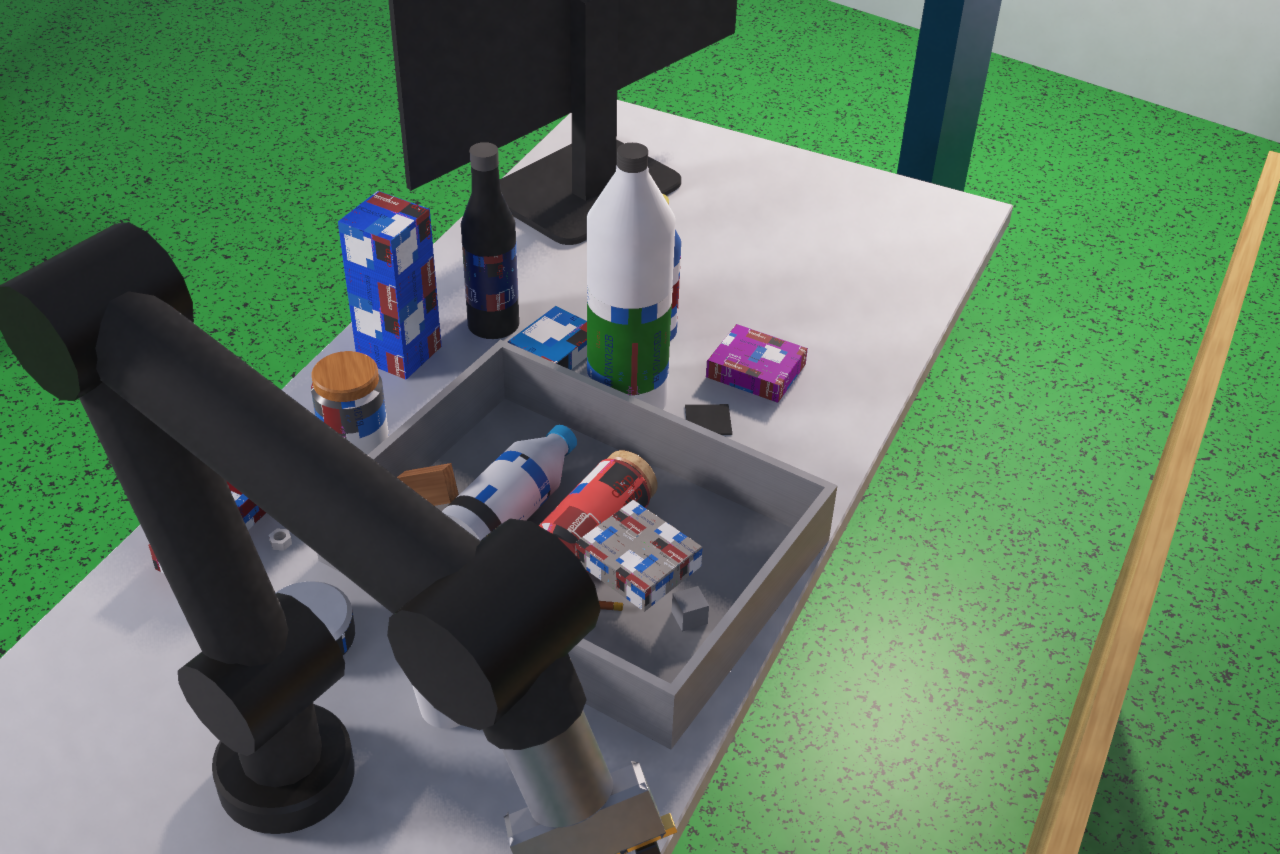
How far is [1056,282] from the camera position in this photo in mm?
3085

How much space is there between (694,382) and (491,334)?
241 mm

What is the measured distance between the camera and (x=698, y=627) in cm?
136.8

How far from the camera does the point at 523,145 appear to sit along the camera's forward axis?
11.295 feet

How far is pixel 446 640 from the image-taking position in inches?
32.40

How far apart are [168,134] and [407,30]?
2.085 m

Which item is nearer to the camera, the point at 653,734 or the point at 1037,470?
the point at 653,734

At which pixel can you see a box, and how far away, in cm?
(555, 338), 164.5 cm

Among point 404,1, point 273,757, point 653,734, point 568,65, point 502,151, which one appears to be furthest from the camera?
point 502,151

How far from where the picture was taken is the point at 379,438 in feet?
4.860

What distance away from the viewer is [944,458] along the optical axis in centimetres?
267.3

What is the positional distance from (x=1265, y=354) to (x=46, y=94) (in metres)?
2.835

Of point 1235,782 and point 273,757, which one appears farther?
point 1235,782

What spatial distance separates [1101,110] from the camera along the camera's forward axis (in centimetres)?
362.5

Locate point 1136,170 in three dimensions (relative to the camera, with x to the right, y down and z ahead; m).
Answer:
(1.154, -0.596, 3.421)

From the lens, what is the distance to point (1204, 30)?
348.6 centimetres

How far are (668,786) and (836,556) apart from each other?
4.217 feet

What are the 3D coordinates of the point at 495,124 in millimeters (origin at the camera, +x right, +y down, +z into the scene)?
(-170, -356, 1730)
